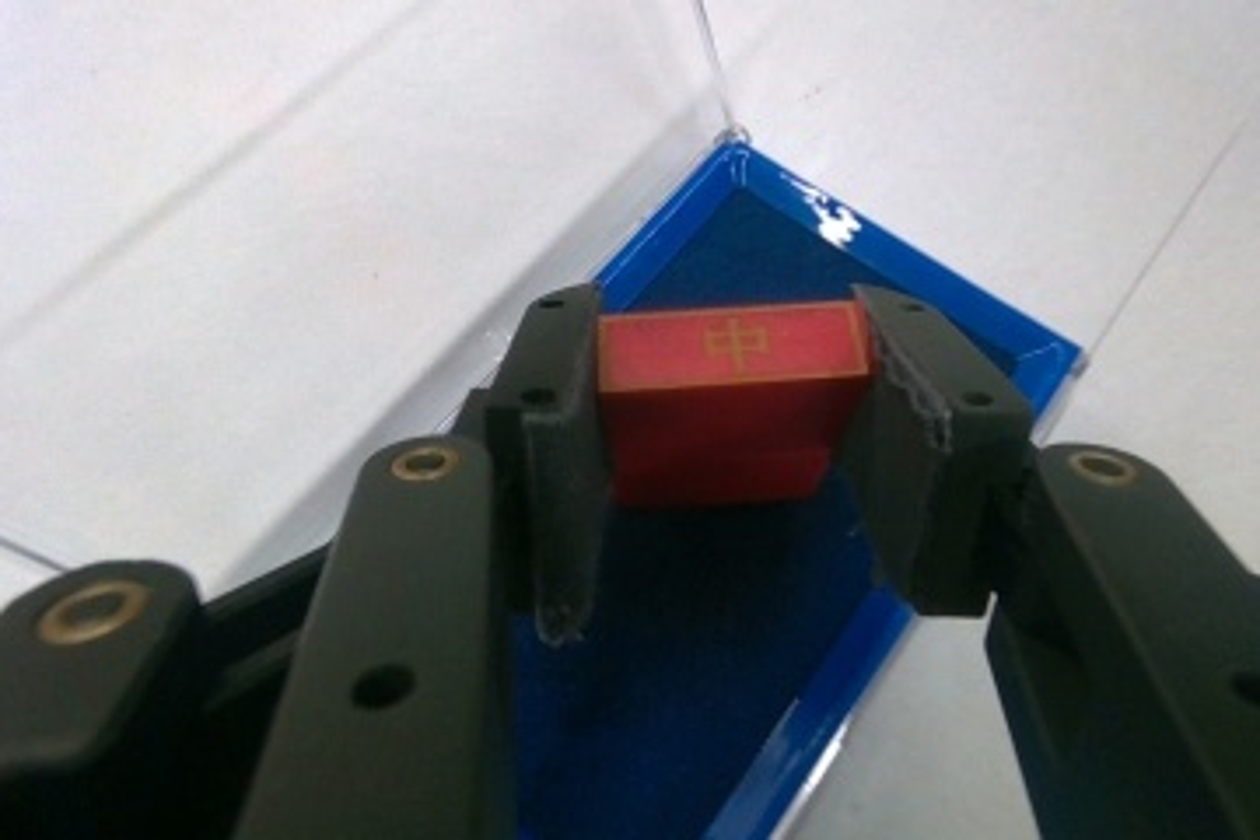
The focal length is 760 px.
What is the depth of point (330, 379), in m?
0.156
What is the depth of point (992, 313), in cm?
14.5
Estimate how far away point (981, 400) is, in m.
0.077
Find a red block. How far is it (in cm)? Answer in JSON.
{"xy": [726, 400], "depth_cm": 8.6}
